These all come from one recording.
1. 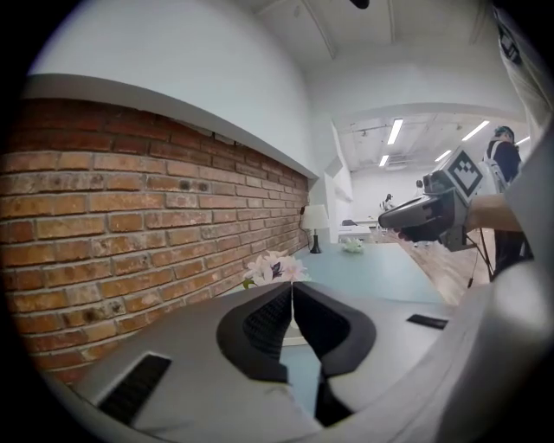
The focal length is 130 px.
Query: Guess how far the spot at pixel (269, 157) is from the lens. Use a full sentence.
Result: The picture puts the spot at pixel (269, 157) at a depth of 788 mm.
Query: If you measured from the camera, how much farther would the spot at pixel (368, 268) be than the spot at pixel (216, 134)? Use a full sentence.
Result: The extra depth of the spot at pixel (368, 268) over the spot at pixel (216, 134) is 103 mm.
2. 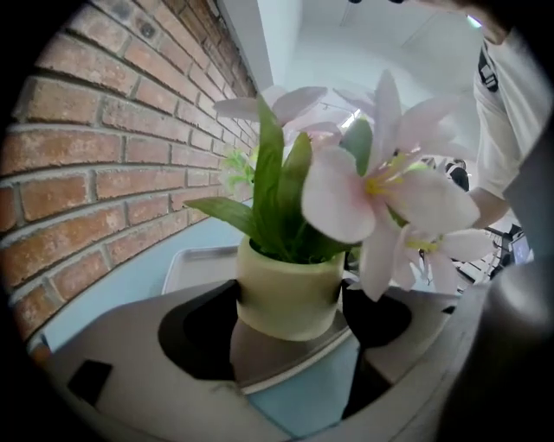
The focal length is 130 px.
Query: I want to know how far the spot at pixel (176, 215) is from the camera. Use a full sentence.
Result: The camera sees the spot at pixel (176, 215) at a depth of 287 mm.
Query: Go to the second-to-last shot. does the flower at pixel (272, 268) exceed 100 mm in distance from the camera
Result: Yes
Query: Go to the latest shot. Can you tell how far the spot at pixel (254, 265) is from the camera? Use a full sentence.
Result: The camera is separated from the spot at pixel (254, 265) by 81 mm.
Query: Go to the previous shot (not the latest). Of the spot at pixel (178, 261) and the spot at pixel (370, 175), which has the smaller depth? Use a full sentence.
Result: Between the spot at pixel (178, 261) and the spot at pixel (370, 175), the one more in the foreground is the spot at pixel (178, 261).
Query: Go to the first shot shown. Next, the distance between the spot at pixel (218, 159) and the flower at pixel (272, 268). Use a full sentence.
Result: From the spot at pixel (218, 159) to the flower at pixel (272, 268) it is 487 mm.
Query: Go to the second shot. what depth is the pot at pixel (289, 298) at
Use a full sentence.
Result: Seen from the camera, the pot at pixel (289, 298) lies at a depth of 76 mm.
